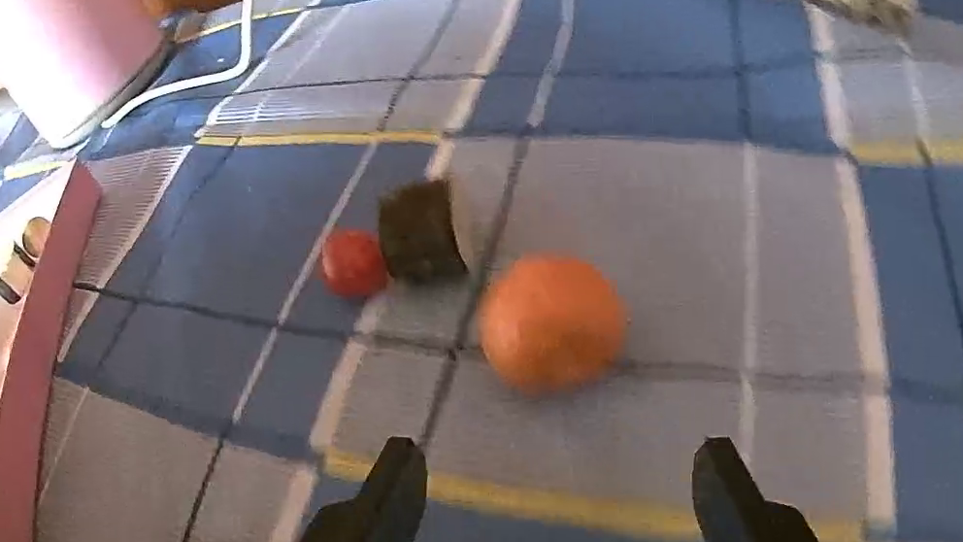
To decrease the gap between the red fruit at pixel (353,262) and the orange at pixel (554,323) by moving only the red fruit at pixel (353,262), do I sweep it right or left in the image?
Right
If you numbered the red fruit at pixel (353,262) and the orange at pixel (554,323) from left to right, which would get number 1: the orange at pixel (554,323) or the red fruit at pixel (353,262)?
The red fruit
